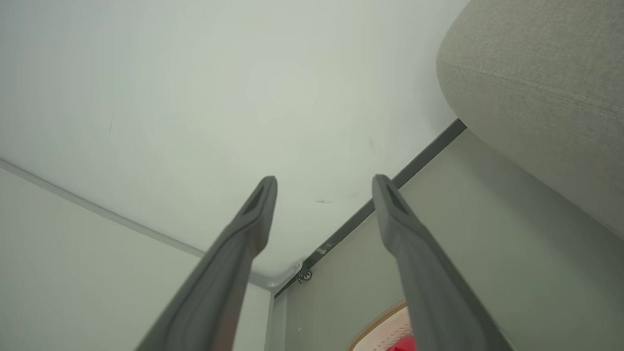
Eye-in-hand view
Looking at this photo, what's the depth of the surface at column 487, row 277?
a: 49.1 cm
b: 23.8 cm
a: 49.1 cm
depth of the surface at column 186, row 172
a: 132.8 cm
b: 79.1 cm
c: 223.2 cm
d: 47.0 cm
b: 79.1 cm
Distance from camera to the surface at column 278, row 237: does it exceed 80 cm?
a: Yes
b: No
a: Yes
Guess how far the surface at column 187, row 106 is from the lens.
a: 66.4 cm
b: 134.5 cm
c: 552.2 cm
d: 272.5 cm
a: 66.4 cm
